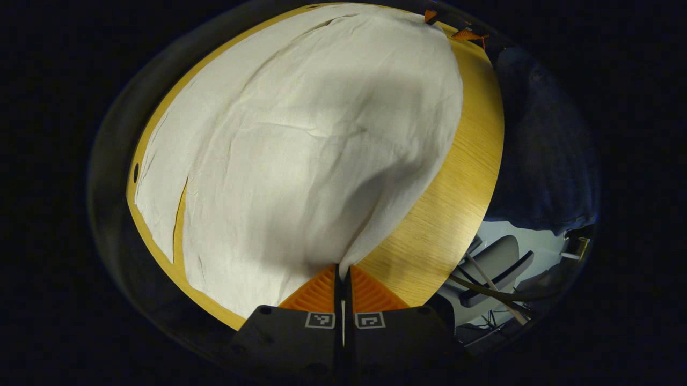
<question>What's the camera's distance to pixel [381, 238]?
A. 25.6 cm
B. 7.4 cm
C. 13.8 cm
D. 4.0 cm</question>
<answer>C</answer>
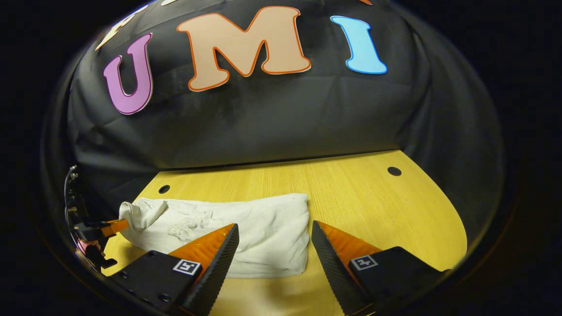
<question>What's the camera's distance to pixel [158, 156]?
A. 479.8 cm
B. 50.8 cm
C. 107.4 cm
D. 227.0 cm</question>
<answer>B</answer>
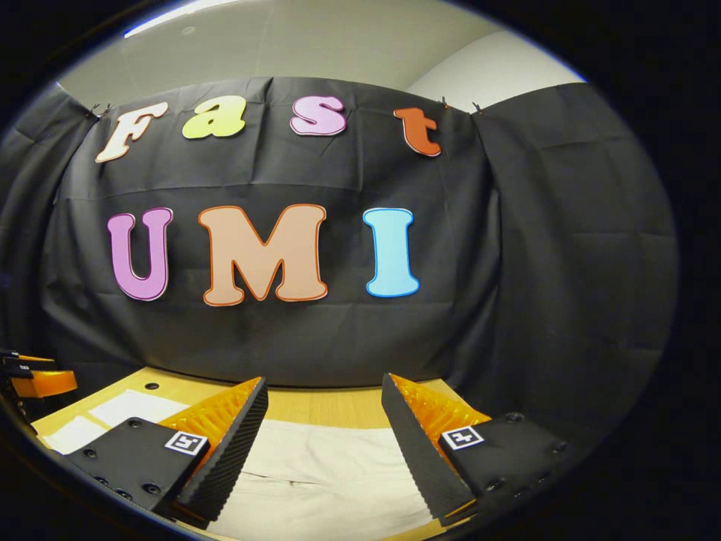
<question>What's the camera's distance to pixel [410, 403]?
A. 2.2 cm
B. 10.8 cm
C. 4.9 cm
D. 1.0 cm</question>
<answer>B</answer>
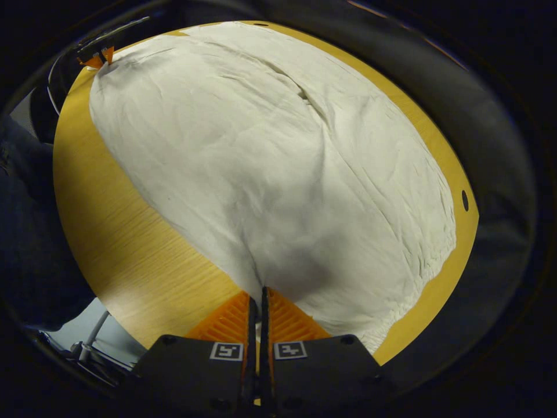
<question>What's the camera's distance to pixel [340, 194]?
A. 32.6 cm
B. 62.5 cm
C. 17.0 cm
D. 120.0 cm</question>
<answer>C</answer>
